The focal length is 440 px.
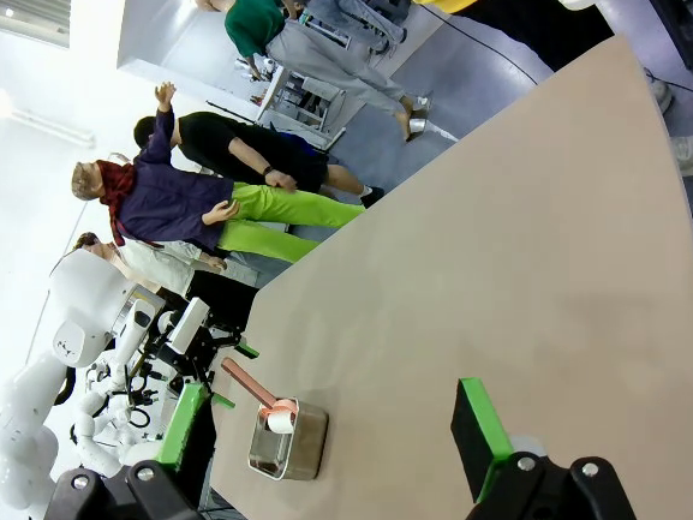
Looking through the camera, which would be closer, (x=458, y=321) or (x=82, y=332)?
(x=458, y=321)

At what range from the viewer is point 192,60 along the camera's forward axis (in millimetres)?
4037

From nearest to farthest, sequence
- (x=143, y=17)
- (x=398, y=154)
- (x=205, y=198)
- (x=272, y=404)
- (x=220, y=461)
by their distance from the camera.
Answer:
(x=272, y=404), (x=220, y=461), (x=205, y=198), (x=398, y=154), (x=143, y=17)

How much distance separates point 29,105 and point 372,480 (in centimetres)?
529.8

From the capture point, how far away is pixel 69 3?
3.029 meters

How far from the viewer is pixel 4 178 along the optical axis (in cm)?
378.3

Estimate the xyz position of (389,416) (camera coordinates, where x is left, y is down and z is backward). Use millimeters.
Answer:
(-51, 183, -488)

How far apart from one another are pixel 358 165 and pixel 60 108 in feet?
11.265

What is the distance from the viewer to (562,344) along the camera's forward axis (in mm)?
318

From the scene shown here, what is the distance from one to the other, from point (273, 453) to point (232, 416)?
1.325ft

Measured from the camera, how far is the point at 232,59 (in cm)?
415.4

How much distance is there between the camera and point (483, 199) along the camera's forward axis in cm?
48.6

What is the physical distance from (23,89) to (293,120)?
10.241ft

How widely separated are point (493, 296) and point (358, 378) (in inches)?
9.72

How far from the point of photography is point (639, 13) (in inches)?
46.80

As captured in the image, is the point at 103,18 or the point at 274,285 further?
the point at 103,18

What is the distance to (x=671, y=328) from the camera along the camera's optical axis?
235 mm

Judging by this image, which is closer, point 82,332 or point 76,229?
point 82,332

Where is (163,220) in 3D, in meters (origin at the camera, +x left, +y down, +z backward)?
(0.884, -0.199, -1.983)

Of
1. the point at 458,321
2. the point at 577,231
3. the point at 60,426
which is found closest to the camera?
the point at 577,231

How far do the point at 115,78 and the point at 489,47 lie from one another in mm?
3510

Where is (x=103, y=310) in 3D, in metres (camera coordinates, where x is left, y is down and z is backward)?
(0.347, 0.069, -0.554)

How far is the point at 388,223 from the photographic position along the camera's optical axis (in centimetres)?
68.2
